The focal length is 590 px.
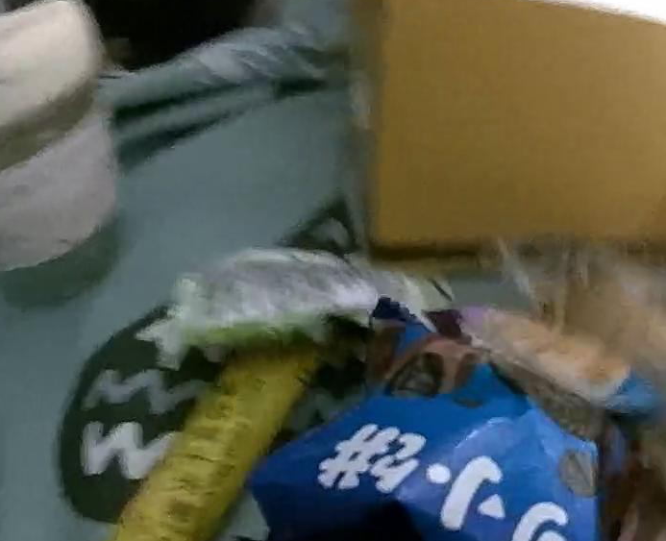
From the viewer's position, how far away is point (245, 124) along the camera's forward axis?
1.074ft

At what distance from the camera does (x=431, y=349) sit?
5.10 inches

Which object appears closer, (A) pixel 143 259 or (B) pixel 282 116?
(A) pixel 143 259

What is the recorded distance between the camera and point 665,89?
17.7 centimetres

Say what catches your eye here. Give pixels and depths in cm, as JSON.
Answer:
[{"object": "blue snack packet", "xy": [456, 489], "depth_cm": 8.6}, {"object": "yellow-green bar", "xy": [187, 499], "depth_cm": 15.8}, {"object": "lid", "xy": [1, 74], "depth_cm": 17.6}]

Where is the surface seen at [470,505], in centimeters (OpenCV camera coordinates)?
(2.1, 3.6, 8.4)

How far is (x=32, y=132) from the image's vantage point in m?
0.192

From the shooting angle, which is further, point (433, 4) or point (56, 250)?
point (56, 250)

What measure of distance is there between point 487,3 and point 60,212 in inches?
6.77

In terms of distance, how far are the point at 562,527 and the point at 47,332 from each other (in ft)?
0.720

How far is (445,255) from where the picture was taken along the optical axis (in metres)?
0.233

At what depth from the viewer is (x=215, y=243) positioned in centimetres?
26.6

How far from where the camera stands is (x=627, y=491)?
132 millimetres

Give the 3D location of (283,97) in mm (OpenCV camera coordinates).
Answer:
(-32, -104, 346)

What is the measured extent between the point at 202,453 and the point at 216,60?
0.235 m

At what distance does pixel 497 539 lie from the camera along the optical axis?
8.1 cm

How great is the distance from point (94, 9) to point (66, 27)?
0.181m
